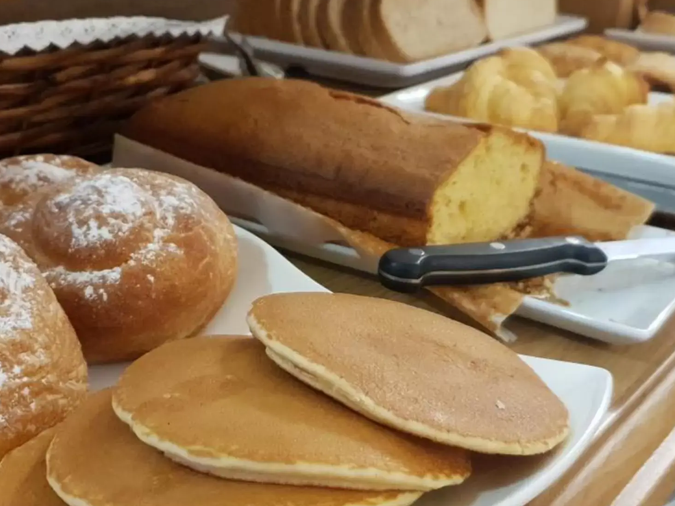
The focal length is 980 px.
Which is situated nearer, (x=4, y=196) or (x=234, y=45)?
(x=4, y=196)

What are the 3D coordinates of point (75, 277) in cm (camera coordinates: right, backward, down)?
(-13, -50, 1)

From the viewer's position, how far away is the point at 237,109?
767mm

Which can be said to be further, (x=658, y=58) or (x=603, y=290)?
(x=658, y=58)

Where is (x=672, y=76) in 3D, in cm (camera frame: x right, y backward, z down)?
(38, -109, -20)

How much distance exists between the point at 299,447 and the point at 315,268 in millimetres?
320

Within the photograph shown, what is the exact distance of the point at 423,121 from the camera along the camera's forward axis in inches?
28.9

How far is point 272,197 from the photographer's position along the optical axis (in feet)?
2.29

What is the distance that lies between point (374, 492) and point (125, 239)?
21 centimetres

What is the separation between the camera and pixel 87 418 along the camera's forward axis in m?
0.41

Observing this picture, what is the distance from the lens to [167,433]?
38 centimetres

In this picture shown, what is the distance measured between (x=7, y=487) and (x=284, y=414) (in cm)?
11

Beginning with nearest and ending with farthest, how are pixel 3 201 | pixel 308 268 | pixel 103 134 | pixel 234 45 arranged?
pixel 3 201, pixel 308 268, pixel 103 134, pixel 234 45

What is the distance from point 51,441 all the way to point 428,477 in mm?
152

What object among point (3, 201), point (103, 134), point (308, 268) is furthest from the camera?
point (103, 134)

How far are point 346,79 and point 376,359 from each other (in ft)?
2.60

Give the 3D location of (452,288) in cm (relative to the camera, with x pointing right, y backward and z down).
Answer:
(7, -60, 2)

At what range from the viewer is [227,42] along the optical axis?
3.59 ft

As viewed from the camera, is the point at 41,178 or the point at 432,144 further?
the point at 432,144

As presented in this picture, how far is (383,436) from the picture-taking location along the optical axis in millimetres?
387

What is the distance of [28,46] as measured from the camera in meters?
0.67

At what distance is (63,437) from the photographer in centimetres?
40

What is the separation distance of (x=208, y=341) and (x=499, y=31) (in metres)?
0.95
